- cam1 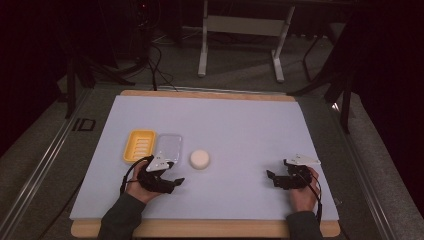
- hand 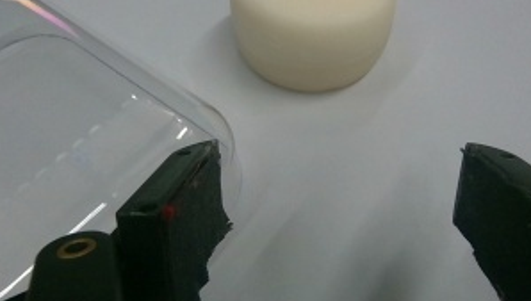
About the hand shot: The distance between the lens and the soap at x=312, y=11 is 5.2 in.
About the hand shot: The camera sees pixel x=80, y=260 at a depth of 2.6 in.
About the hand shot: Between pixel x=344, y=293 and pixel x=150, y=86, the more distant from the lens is pixel x=150, y=86.
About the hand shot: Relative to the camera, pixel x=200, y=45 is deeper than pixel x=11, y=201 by 1.6 in.
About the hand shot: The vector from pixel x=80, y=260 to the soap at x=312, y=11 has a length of 4.1 in.
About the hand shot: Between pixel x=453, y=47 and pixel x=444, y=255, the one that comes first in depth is pixel x=444, y=255.
